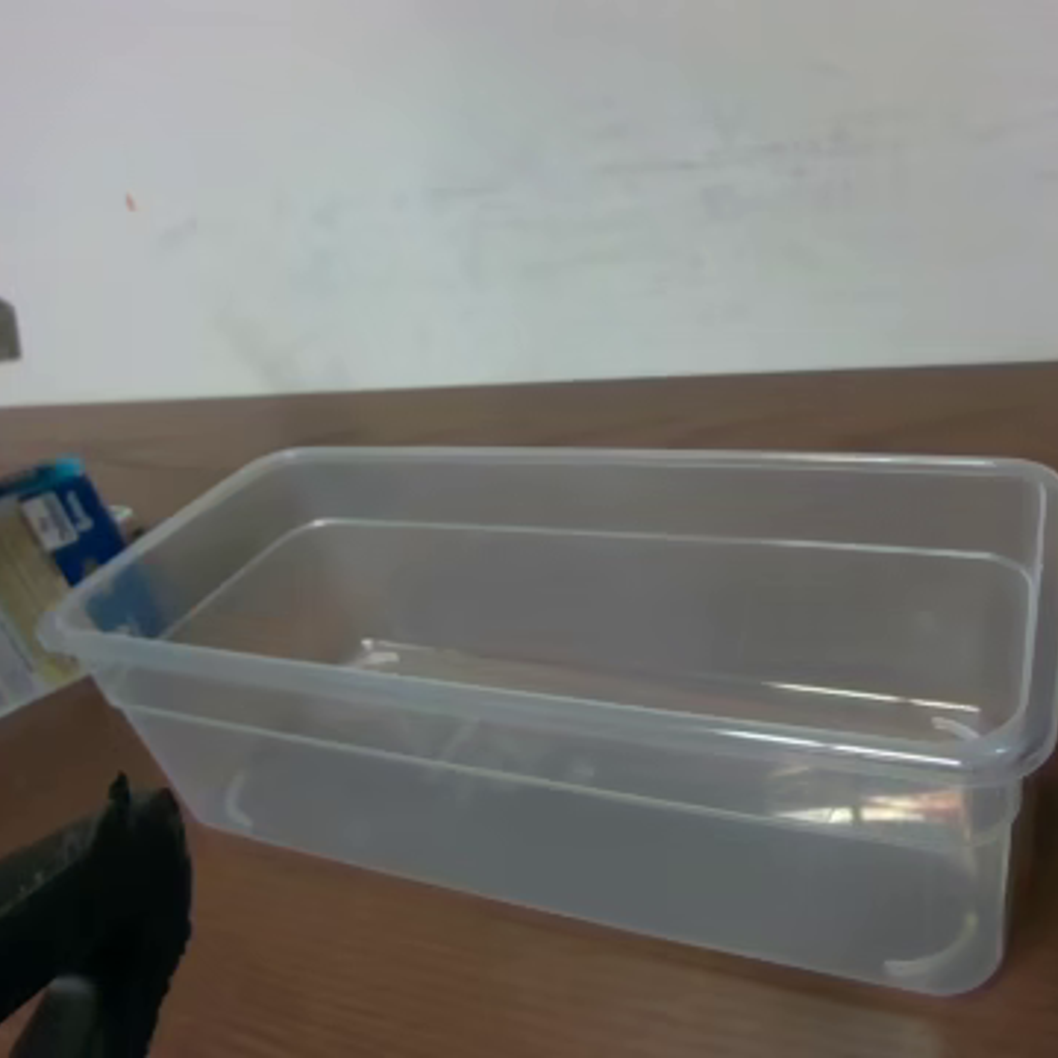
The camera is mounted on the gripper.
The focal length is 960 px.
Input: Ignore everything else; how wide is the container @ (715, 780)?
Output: about 154 mm
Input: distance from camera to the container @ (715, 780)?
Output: about 226 mm
